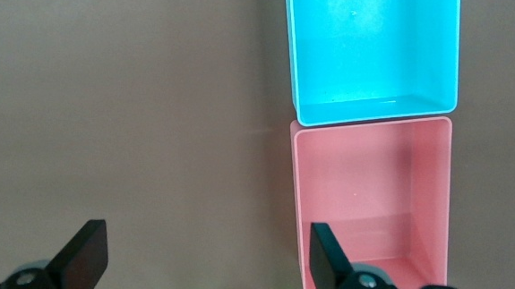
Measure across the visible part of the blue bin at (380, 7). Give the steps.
Real size ~ 24.8 cm
Opposite edges: (287, 7), (459, 7)
Size in pixels = 459 - 287 = 172 px
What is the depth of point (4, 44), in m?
0.596
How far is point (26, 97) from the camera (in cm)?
61.5
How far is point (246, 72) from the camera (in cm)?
60.4
